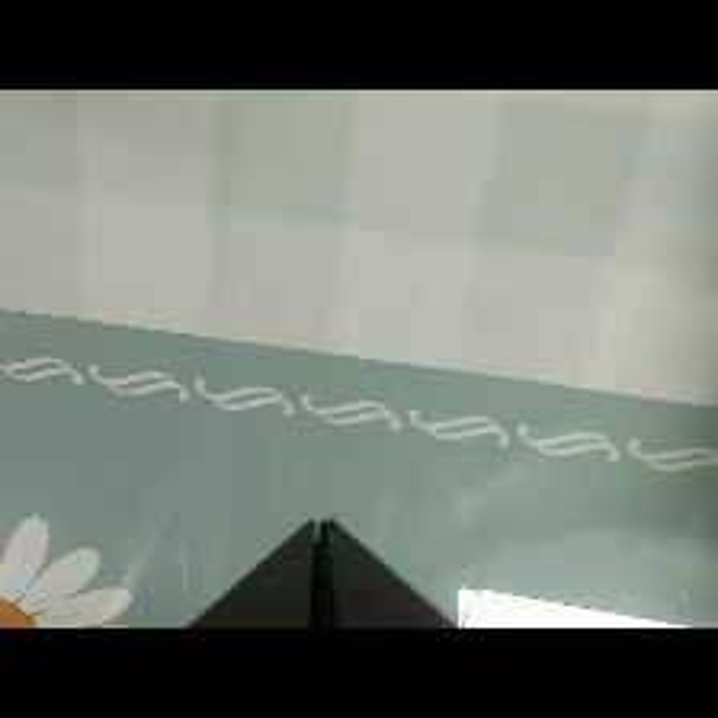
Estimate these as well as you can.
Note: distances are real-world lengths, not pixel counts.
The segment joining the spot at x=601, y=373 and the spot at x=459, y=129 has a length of 9.0 cm.
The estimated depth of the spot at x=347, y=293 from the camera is 23.6 cm.
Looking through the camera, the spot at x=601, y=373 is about 23.9 cm away.
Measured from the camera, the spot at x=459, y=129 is 21.3 cm away.
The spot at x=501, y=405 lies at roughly 24.6 cm from the camera.
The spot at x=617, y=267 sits 22.6 cm from the camera.
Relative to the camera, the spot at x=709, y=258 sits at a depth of 22.2 cm.
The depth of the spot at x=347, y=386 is 24.8 cm.
